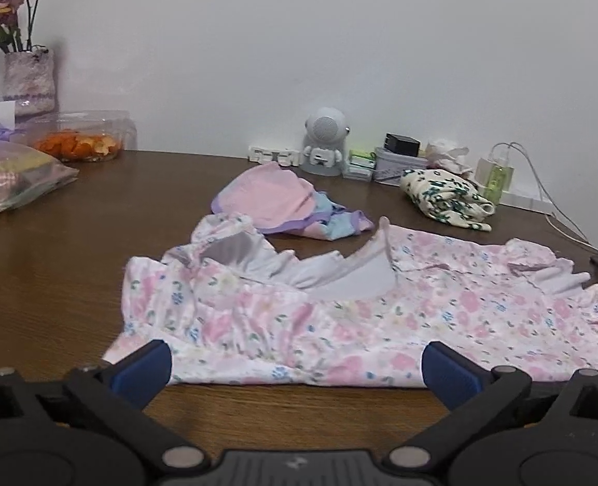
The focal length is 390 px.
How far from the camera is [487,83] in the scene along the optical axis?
71.6 cm

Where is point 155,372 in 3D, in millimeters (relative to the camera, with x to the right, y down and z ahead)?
(-49, 44, 122)

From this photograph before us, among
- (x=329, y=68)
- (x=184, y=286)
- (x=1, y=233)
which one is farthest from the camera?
(x=329, y=68)

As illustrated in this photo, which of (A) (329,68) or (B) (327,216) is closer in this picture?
(B) (327,216)

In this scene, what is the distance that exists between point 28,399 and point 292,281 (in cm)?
28.0

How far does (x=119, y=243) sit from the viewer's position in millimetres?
389

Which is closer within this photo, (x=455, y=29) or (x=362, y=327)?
(x=362, y=327)

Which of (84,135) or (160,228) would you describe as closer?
(160,228)

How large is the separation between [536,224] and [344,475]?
2.571ft

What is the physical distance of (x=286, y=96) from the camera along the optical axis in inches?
29.63

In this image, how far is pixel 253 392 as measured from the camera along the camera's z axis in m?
0.231

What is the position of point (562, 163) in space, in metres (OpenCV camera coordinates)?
(0.645, -0.198, 0.771)

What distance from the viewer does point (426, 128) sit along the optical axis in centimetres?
76.6

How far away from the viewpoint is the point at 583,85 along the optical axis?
0.689 meters

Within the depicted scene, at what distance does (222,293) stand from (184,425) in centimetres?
11.7

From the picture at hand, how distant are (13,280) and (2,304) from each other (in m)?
0.039

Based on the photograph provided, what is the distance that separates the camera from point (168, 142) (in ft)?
2.608

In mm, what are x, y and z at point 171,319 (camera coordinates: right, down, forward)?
(-88, 52, 254)

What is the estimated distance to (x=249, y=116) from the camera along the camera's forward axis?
30.37 inches

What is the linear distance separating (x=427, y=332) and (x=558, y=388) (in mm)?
233

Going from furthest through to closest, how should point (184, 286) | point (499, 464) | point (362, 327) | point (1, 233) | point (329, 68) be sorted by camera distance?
point (329, 68) → point (1, 233) → point (362, 327) → point (184, 286) → point (499, 464)

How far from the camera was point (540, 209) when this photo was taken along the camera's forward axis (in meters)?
0.766

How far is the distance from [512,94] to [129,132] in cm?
85.6
